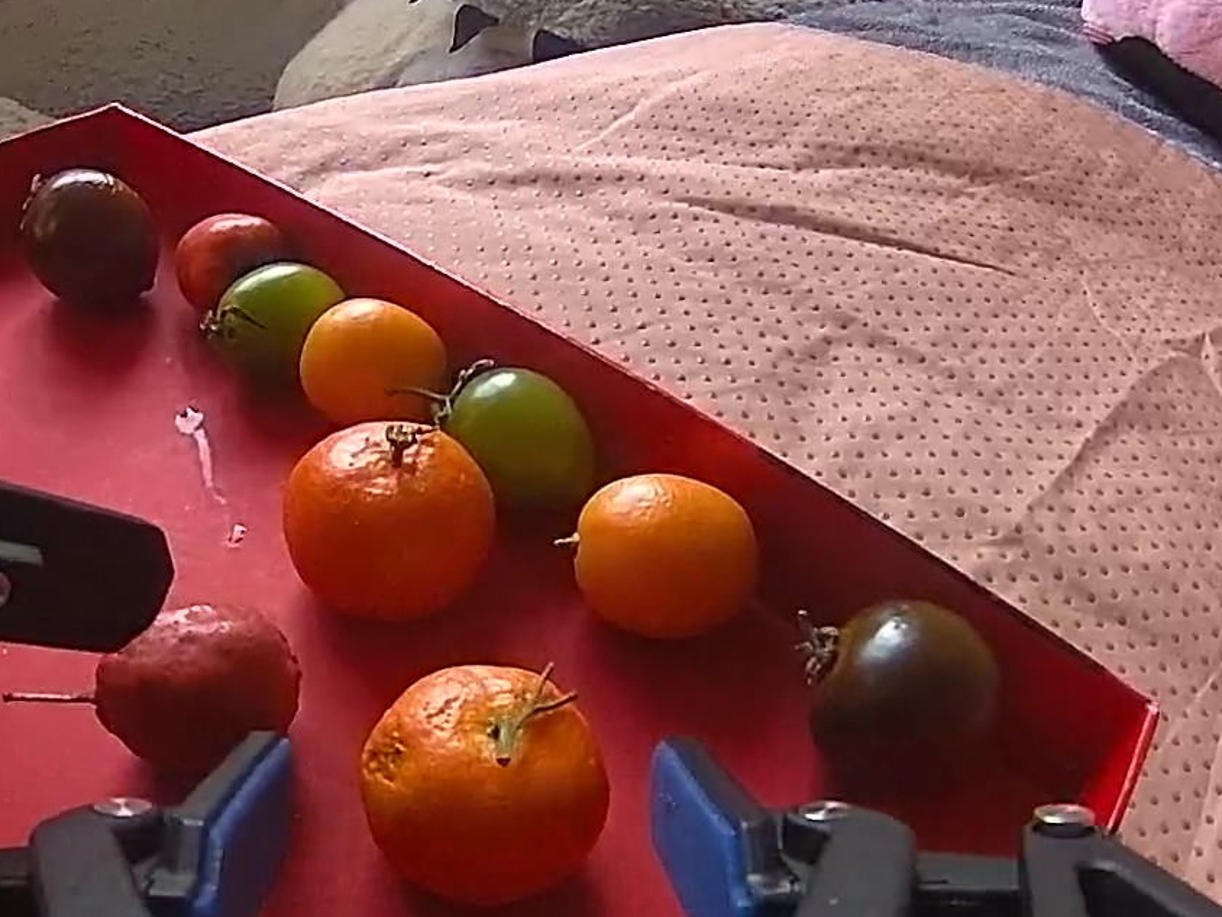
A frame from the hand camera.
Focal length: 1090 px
Question: Which way in the image should the mandarin at <479, 777> be dragged so it ends up nearer the red fruit at <199, 680>, left or right?
Answer: left

Question: Which way should the wrist shift in the image, left or right, to go from hovering above the mandarin at <479, 777> to hovering above the red fruit at <199, 680>?
Answer: left

